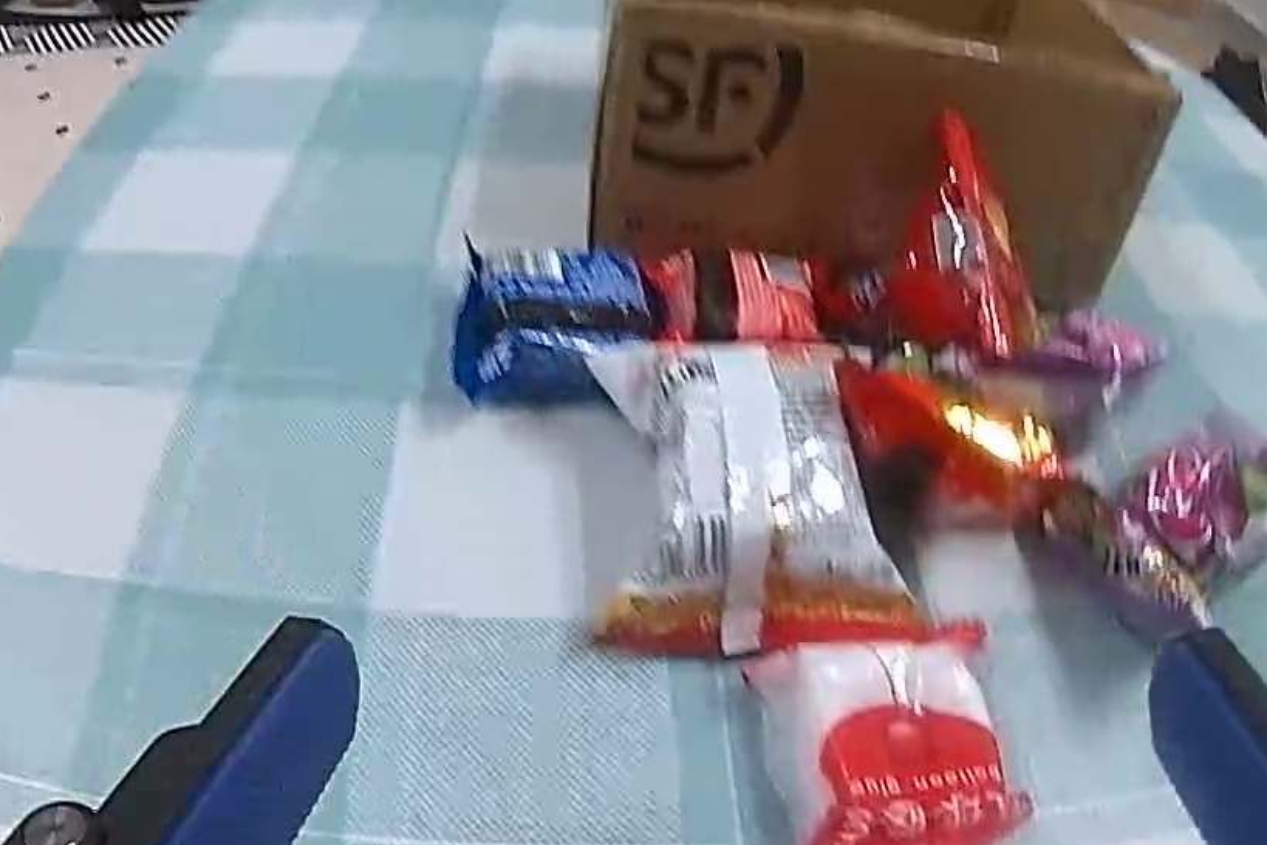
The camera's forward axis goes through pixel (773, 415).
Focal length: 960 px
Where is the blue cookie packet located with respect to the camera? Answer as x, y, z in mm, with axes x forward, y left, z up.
292, 66, 11
